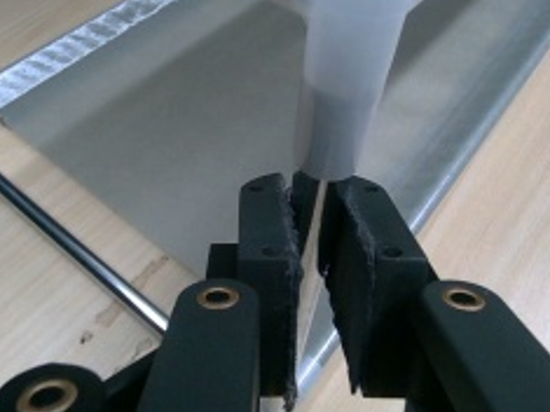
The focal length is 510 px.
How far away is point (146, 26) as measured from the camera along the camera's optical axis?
0.365 m

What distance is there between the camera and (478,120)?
0.325 m

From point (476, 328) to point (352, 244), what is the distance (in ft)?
0.088

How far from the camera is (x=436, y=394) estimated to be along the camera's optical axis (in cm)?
7.1

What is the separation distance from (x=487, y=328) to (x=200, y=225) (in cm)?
21.7

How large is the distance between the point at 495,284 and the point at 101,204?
21.1 cm

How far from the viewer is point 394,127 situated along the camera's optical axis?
0.319 metres

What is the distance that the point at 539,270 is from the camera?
26.6 cm

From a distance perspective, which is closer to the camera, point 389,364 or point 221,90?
point 389,364

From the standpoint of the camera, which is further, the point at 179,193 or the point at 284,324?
the point at 179,193

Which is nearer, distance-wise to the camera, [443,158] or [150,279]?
[150,279]

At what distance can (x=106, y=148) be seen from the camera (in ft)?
0.984

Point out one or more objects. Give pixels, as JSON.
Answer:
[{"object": "white corner joint", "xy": [354, 5]}]

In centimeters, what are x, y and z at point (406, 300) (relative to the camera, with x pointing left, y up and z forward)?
(-2.0, -1.4, 7.7)

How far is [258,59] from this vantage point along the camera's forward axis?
0.351 metres

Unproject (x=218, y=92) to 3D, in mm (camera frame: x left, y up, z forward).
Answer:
(37, 75, 330)

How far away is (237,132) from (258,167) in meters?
0.030

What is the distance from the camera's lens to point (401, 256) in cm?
7.7
